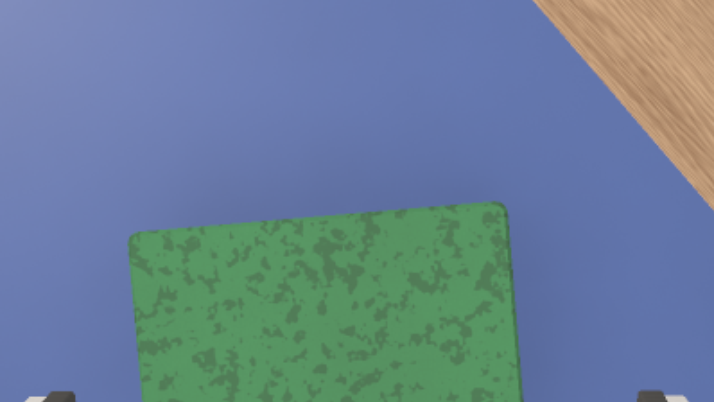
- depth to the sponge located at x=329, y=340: 21.6 cm
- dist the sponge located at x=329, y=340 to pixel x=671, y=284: 10.0 cm
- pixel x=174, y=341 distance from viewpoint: 22.1 cm
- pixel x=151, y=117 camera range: 25.4 cm
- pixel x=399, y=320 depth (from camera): 21.4 cm
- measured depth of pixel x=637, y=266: 23.7 cm
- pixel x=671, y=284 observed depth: 23.6 cm
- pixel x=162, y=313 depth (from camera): 22.2 cm
